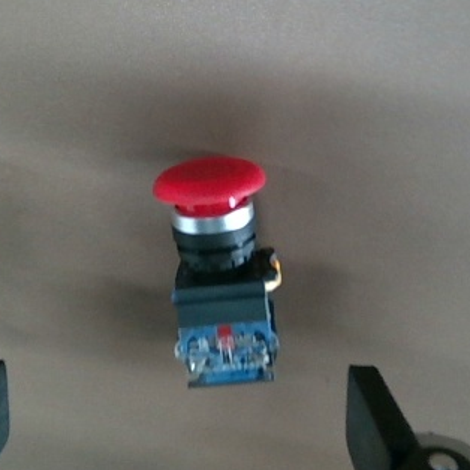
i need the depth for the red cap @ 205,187 The red cap @ 205,187 sits about 7.6 in away.
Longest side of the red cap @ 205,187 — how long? Estimated 1.4 in.
